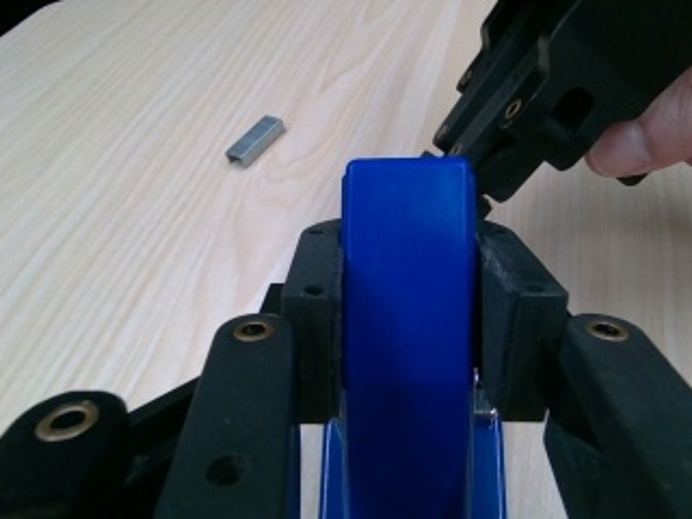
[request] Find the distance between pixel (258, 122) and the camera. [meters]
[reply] 0.271 m
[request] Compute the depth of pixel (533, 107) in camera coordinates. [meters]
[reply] 0.104 m
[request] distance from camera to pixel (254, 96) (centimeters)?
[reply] 30.3 cm
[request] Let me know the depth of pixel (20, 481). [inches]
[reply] 2.0 in
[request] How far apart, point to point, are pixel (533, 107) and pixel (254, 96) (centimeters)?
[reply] 23.4 cm
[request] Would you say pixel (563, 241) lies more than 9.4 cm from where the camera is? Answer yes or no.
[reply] yes
